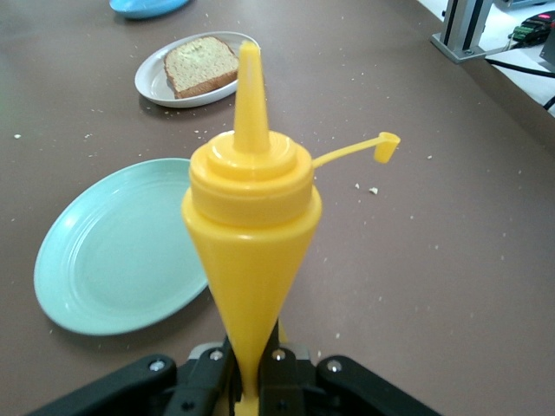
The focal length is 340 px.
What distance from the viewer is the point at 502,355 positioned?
0.235 m

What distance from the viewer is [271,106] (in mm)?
460

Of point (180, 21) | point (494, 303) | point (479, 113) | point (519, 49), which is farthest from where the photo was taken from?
point (180, 21)

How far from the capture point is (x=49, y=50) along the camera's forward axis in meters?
0.701

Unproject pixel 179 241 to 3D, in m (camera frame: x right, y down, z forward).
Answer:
(-0.098, 0.032, 0.332)

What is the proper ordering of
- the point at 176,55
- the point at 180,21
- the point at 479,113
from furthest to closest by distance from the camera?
the point at 180,21, the point at 176,55, the point at 479,113

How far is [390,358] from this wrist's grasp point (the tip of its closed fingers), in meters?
0.132

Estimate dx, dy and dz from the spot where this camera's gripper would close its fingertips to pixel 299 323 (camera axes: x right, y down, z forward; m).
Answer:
(0.027, 0.032, 0.106)

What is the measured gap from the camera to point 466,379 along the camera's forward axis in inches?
9.02

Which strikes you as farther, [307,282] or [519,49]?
[519,49]

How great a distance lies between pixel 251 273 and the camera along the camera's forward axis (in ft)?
0.308

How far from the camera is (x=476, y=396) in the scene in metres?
0.222

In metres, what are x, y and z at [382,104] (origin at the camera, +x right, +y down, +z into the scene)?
(0.132, -0.134, 0.427)

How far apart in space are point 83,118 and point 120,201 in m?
0.230

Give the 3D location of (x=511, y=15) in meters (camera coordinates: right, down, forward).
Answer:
(0.366, -0.307, 0.526)

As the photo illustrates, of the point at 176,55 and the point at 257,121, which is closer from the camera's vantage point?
the point at 257,121

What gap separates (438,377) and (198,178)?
23.3cm

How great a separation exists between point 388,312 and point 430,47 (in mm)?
420

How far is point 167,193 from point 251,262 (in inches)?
12.00

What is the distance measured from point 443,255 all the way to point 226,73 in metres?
0.382

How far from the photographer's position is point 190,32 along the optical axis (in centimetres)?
65.4

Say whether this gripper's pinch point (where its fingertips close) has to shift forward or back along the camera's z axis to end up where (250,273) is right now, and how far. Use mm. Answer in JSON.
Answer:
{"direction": "back", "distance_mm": 70}

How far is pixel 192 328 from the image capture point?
0.280 meters

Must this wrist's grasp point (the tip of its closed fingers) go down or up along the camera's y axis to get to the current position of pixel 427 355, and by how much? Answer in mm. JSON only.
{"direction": "down", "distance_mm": 47}

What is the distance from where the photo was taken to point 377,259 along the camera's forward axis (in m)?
0.295

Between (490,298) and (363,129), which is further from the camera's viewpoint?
(363,129)

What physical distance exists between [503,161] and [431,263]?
0.488 feet
